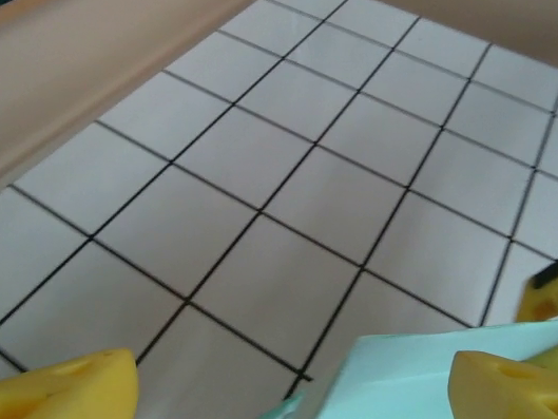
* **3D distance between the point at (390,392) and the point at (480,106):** 411 millimetres
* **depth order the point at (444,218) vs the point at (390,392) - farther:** The point at (444,218)
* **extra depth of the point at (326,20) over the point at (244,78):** 79 millimetres
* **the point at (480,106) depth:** 467 millimetres
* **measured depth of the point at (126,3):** 427 millimetres
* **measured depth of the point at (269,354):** 296 millimetres
